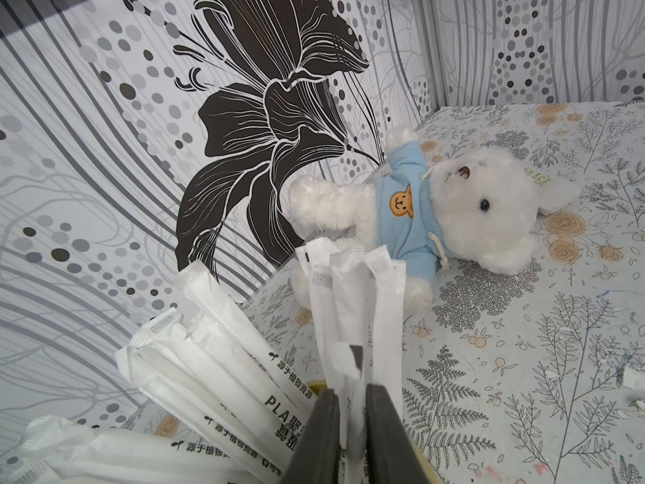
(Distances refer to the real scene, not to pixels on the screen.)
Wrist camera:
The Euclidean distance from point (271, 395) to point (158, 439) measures 51 mm.
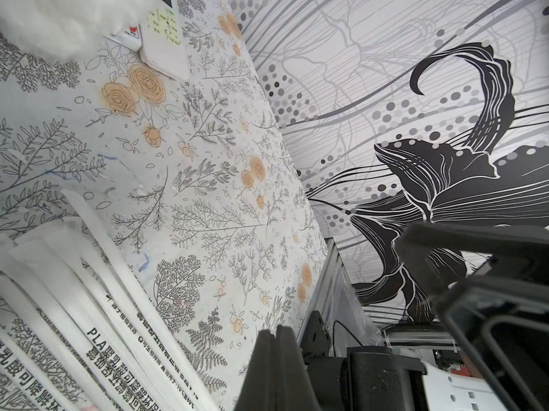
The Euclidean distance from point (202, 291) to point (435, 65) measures 495 mm.
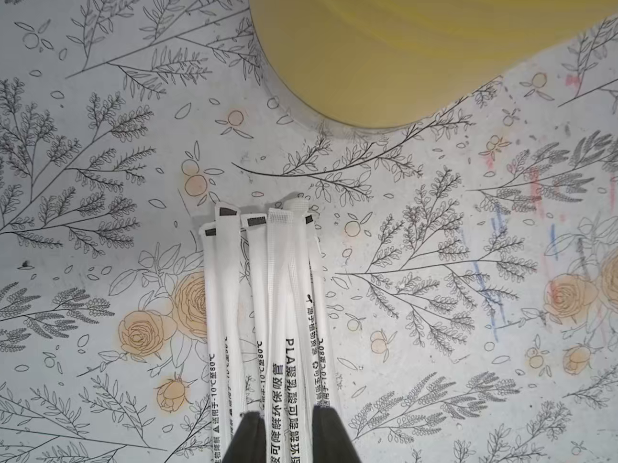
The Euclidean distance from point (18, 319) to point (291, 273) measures 161 mm.
